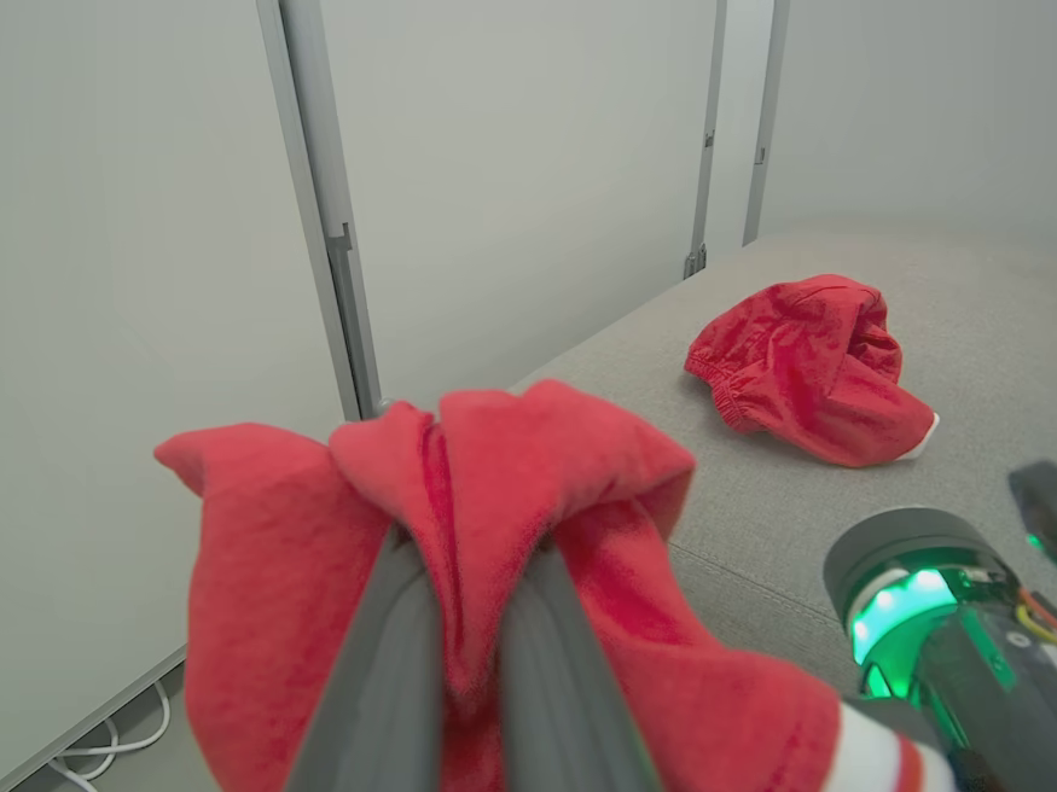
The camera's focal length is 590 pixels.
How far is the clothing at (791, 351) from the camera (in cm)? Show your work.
Physical span ≈ 15.6 cm
Edge pixels: (764, 290), (842, 464)
Span in the image = sqrt((842 - 764)^2 + (464 - 290)^2) = 191 px
Distance = focal length * physical span / span in the image = 590 * 15.6 / 191 = 48.2 cm
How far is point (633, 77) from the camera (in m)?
1.086
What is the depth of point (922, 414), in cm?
43.1
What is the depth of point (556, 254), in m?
1.083
